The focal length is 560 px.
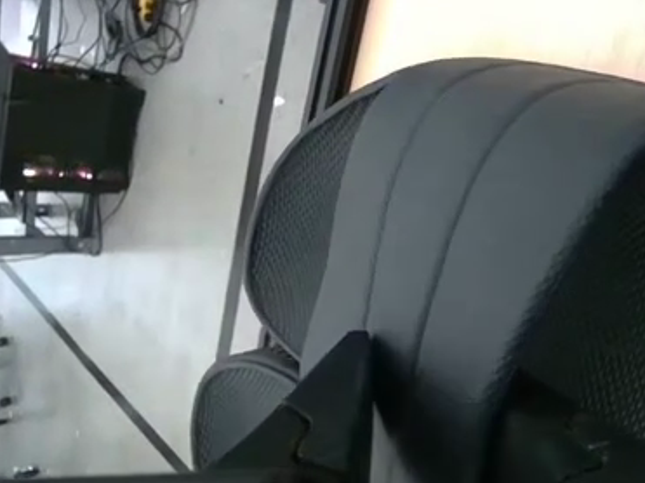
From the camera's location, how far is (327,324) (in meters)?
0.114

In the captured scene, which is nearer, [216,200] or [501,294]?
[501,294]

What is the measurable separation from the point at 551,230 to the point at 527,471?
1.23 inches

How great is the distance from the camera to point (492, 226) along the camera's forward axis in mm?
81

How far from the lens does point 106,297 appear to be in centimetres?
270.9

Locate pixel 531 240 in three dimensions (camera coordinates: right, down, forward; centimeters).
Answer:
(2.9, 0.0, 7.6)

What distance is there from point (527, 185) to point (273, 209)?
0.285 ft

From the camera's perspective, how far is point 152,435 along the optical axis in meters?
2.459

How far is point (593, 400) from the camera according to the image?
0.120 m

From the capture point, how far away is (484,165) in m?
0.085

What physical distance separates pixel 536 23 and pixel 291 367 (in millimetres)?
222

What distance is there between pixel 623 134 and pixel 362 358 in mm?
51

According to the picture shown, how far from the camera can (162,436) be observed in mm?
2386

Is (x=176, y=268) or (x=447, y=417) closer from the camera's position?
(x=447, y=417)

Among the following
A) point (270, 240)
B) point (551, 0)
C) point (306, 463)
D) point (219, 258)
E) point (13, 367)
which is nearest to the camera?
point (306, 463)

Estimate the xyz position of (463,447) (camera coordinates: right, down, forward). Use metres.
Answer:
(0.021, 0.031, 0.082)

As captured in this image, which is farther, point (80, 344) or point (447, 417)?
point (80, 344)

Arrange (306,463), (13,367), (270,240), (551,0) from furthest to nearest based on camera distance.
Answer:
(13,367) → (551,0) → (270,240) → (306,463)

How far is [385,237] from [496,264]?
25mm

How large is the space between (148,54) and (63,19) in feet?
1.581

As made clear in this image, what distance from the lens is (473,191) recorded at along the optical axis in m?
0.085

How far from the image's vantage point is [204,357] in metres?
2.130

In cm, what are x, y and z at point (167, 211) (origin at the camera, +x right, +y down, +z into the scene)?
(-60.6, -11.9, 227.5)
